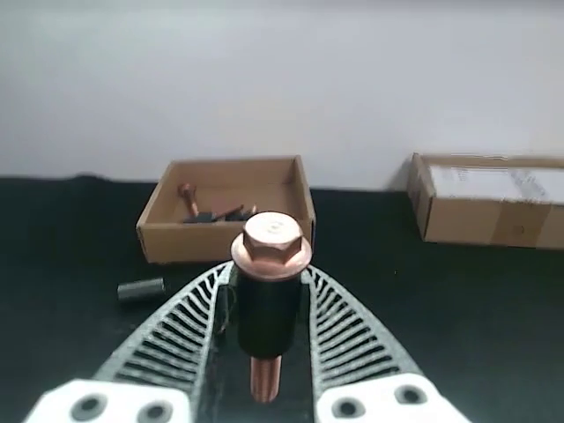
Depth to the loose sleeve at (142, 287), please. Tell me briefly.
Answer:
From the viewpoint of this photo, the loose sleeve at (142, 287) is 32.9 cm away.
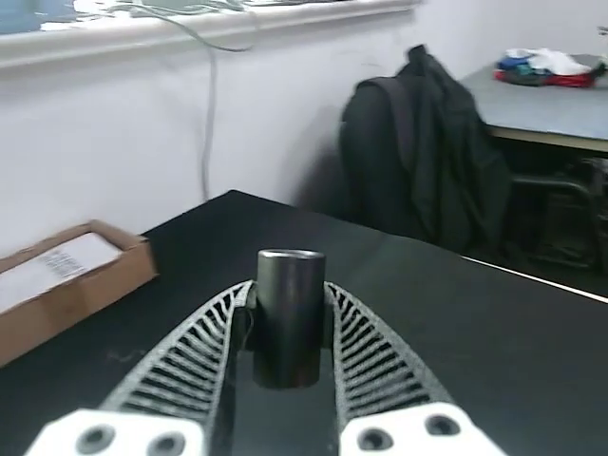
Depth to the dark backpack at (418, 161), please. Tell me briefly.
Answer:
From the viewpoint of this photo, the dark backpack at (418, 161) is 78.4 cm away.
